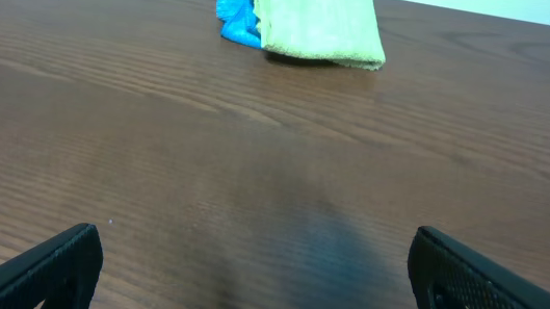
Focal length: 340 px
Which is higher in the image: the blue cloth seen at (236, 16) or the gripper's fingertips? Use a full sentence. In the image, the blue cloth seen at (236, 16) appears higher than the gripper's fingertips.
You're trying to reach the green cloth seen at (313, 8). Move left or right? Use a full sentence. With respect to the fingers, the green cloth seen at (313, 8) is located on the right.
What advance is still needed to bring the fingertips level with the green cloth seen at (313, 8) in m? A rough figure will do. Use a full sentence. Along the tool axis, the green cloth seen at (313, 8) sits beyond the tool tip by 0.34 meters.
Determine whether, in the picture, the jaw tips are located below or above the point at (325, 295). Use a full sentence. The jaw tips appear above the point at (325, 295) in the picture.
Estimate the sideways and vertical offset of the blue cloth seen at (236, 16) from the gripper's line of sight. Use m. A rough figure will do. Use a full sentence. To face the blue cloth seen at (236, 16) head-on, the hand should translate 0.02 meters left and 0.00 meters up.
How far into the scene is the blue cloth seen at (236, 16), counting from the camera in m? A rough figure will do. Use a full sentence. The blue cloth seen at (236, 16) has a depth from the camera of 0.43 meters.
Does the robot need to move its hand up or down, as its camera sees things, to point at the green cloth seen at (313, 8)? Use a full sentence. To point right at the green cloth seen at (313, 8), the image-frame shift for the gripper is up.
